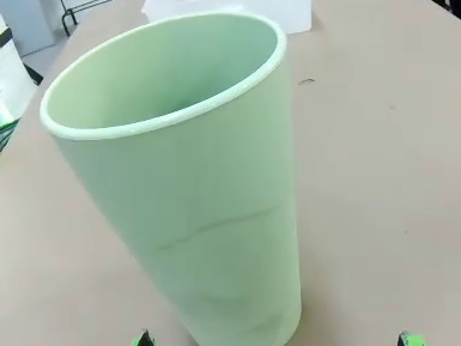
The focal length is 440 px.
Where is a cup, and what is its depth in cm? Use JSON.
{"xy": [187, 204], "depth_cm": 12.9}
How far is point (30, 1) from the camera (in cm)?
293.5
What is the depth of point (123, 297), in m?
0.268
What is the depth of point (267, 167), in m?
0.138
